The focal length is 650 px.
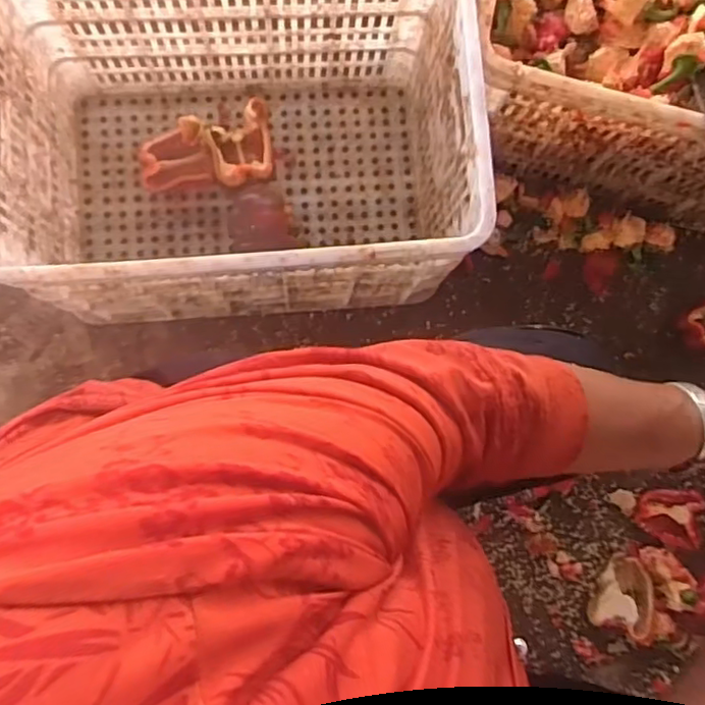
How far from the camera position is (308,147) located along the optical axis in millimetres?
975

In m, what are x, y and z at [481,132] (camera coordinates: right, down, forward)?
(0.136, -0.232, 0.691)

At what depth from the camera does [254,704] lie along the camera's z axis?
15.1 centimetres

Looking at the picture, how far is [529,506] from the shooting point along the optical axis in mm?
957

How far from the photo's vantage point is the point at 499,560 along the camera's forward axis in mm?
934

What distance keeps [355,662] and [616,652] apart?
92.4 centimetres

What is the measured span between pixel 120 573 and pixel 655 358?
1.028m

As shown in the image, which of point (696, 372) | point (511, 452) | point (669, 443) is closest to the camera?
point (511, 452)

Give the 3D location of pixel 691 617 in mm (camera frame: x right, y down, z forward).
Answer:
(480, 376, 926)

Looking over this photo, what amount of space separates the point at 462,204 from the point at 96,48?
523 millimetres

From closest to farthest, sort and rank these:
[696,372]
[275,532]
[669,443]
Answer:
[275,532] < [669,443] < [696,372]

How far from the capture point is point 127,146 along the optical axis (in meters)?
0.948

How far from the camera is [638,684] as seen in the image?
953 mm

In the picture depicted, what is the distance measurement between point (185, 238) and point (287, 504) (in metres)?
0.816

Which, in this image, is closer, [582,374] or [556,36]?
[582,374]

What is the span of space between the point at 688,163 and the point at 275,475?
33.76 inches

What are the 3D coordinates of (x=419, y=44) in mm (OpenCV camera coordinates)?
(91, -418, 887)

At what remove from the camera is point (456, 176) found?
0.768 meters

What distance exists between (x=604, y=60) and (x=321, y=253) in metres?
0.497

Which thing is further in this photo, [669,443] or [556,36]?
[556,36]

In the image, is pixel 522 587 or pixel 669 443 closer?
pixel 669 443

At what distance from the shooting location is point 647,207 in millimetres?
1018

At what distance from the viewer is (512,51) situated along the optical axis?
0.866 metres
